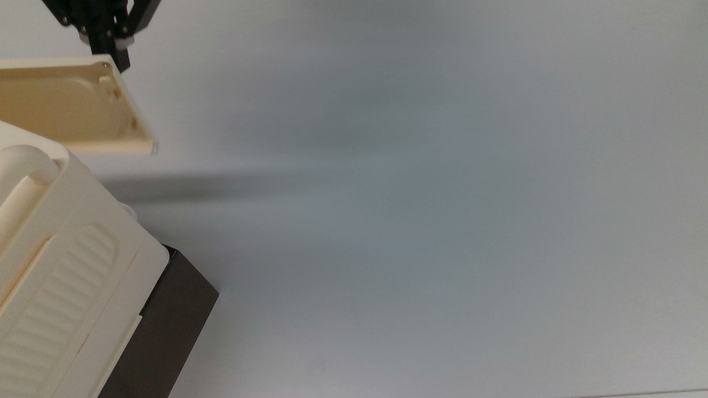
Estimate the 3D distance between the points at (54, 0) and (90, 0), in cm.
3.1
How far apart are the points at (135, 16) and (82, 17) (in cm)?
5.7
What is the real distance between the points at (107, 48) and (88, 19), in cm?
3.8
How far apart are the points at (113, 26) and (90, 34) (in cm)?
3.4
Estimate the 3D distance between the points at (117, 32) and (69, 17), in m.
0.05
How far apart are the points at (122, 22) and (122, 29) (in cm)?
0.7
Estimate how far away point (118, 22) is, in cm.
53.1
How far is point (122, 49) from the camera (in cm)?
54.3
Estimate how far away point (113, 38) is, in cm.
53.3
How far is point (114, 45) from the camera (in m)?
0.54
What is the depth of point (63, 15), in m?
0.53
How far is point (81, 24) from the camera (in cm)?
53.1
